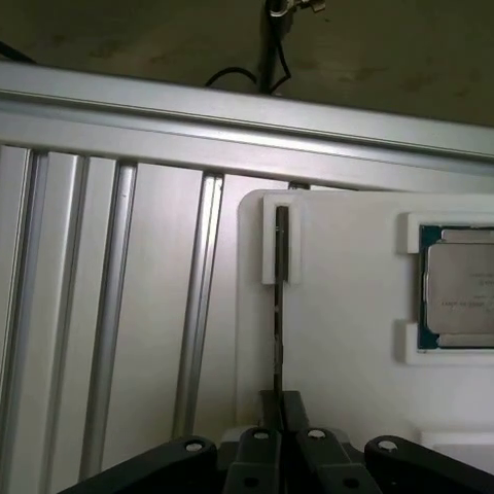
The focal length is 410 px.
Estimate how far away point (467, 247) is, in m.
0.17
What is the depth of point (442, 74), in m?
1.07
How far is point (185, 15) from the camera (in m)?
1.06
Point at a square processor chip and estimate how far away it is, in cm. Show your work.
Location: (471, 265)
Edges: (471, 347), (473, 227)
Span in pixels = sqrt((473 - 471)^2 + (347 - 227)^2) = 120 px
Actual span ≈ 5.0 cm
Distance = focal length * actual span / span in pixels = 410 * 5.0 / 120 = 17.1 cm
